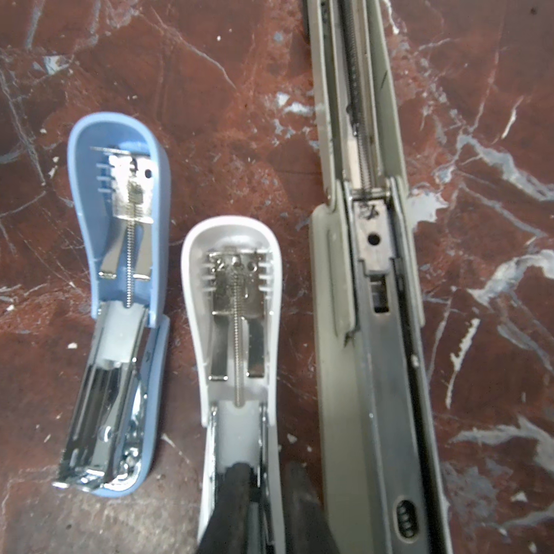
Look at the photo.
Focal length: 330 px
Question: Suppose the frame gets spun around a half turn. Would the blue stapler @ (116, 301) then be to the left or right of the white stapler @ (237, 310)?
Answer: right

Question: Which vertical rule-of-thirds line is the blue stapler @ (116, 301) nearer to: right or left?
Answer: left

Question: If I flick the long grey stapler @ (372, 326) sideways toward whichever left-or-right border of the image is farthest, does it go left or right?
Answer: left

Question: If this photo were rotated 180 degrees, which side would the long grey stapler @ (372, 326) be on, left or right?
Answer: left

